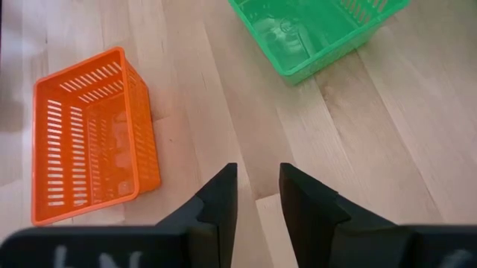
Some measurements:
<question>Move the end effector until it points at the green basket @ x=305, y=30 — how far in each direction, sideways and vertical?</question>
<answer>6 cm right and 7 cm up</answer>
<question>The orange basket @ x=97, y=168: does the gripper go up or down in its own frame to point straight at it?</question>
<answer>down</answer>
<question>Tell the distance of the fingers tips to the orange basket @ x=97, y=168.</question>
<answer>24 cm</answer>
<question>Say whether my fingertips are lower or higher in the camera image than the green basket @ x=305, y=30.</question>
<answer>lower</answer>
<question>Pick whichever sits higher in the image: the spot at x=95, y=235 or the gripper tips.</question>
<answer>the gripper tips</answer>
